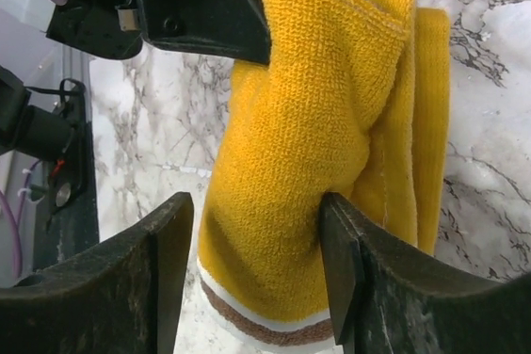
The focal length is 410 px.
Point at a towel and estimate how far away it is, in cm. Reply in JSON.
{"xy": [340, 110], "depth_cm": 11.9}
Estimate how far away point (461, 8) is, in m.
0.268
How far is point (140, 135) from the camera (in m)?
0.455
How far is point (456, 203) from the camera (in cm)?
22.6
